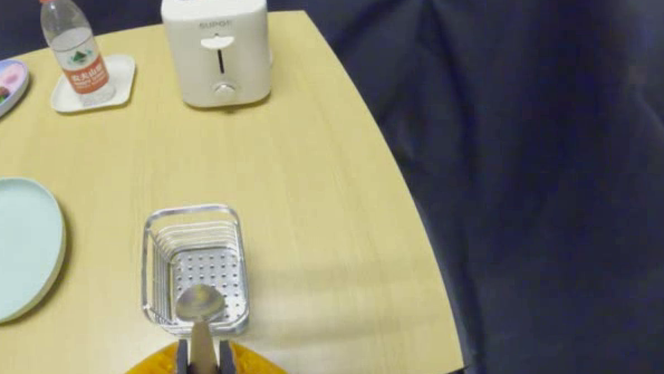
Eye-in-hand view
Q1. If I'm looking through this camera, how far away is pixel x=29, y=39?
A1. 539 millimeters

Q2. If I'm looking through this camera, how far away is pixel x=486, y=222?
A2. 872 millimeters

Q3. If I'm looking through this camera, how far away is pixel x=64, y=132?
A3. 397 millimeters

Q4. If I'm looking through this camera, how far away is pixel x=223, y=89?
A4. 411 millimeters

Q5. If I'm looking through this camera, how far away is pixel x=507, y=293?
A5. 818 millimeters

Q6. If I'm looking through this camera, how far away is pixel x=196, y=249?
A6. 317 millimeters

